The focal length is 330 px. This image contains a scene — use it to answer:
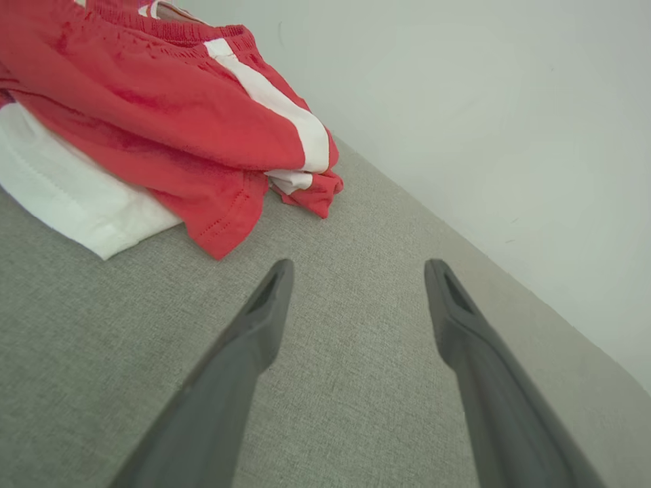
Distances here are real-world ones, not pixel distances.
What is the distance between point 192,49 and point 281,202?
0.385ft

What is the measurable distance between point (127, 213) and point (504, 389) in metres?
0.183

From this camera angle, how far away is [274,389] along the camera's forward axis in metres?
0.178

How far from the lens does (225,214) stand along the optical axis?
0.193 m

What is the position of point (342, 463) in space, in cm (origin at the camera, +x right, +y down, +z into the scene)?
(0.9, 11.5, 17.4)

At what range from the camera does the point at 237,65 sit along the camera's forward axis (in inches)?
8.85

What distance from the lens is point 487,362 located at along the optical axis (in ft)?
0.220

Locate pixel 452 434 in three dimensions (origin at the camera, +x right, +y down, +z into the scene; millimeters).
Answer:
(84, 127, 216)

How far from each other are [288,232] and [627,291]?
2.477ft

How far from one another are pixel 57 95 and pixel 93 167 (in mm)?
35

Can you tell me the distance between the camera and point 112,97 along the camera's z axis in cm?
16.4

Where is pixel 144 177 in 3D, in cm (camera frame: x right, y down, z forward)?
(-9.5, -3.5, 18.2)

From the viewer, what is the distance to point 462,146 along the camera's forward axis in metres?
0.549

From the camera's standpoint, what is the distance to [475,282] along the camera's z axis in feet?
1.186

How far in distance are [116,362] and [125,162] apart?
10.0 centimetres

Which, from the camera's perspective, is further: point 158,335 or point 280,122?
point 280,122

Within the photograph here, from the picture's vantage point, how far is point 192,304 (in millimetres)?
181

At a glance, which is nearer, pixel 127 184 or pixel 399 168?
pixel 127 184

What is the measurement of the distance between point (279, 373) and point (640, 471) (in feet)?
1.413

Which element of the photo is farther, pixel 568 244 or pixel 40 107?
pixel 568 244

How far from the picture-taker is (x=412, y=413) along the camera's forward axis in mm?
209

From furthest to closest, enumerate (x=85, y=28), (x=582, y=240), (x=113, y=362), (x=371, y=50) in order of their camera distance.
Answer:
1. (x=582, y=240)
2. (x=371, y=50)
3. (x=85, y=28)
4. (x=113, y=362)

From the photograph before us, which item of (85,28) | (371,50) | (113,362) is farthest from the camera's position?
(371,50)
